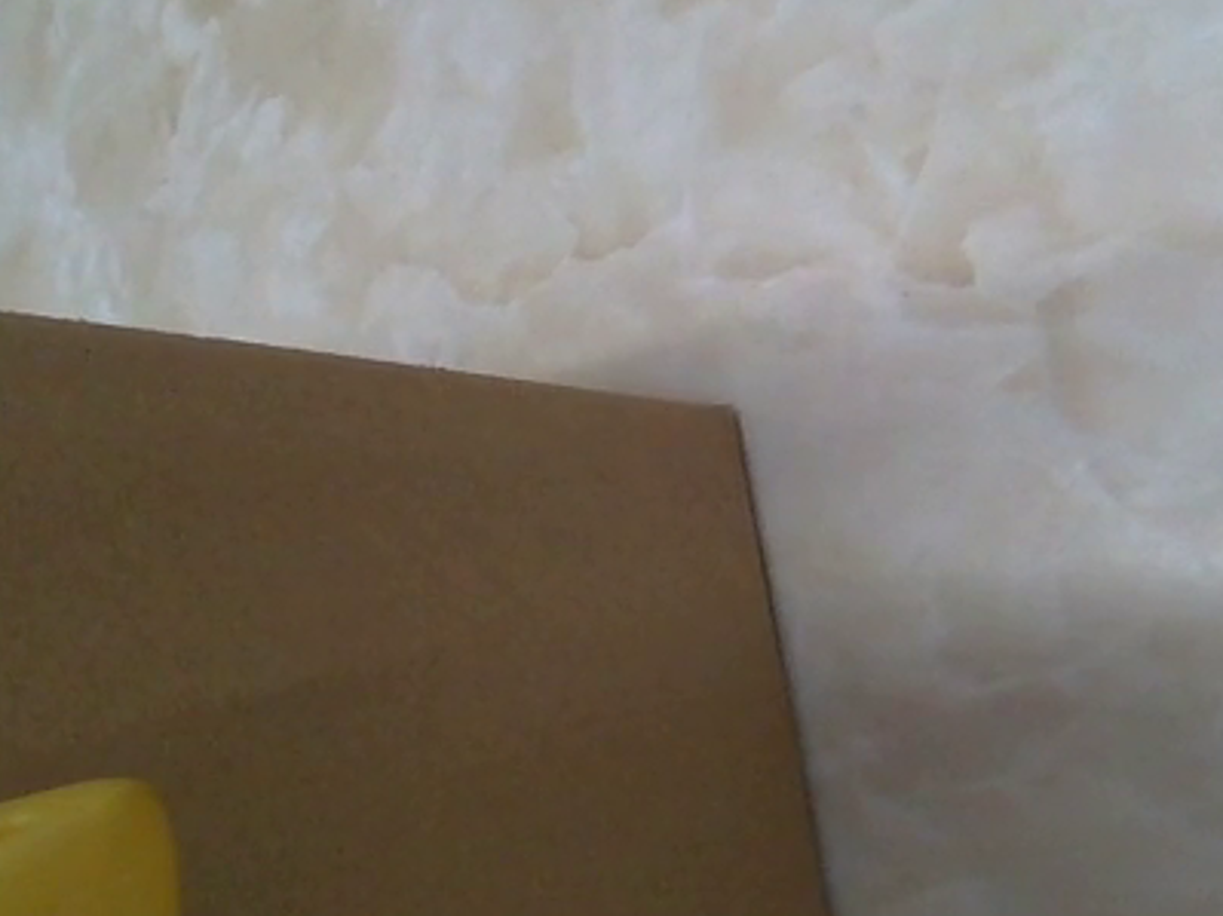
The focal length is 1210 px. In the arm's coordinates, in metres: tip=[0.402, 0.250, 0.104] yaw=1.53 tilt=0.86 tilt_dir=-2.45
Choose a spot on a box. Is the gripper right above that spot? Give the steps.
Box: at (427, 641)
Where the gripper would land: (1161, 716)
Gap right in the image ≈ -0.060 m
Gap up in the image ≈ 0.012 m
Image right, in the arm's axes = (cos(yaw), sin(yaw)) = (cos(1.53), sin(1.53)) = (0.041, 0.999)
Image up, in the arm's axes = (-sin(yaw), cos(yaw)) = (-0.999, 0.041)
Move = gap right × image right + gap up × image up = -0.060 × (0.041, 0.999) + 0.012 × (-0.999, 0.041) = (-0.014, -0.059) m
Target = tip + move = (0.402, 0.250) + (-0.014, -0.059) = (0.388, 0.191) m
Distance to move = √((-0.014)² + (-0.059)²) = 0.061 m
Lined up (within 0.02 m)? 0.061 ≥ 0.02, so no
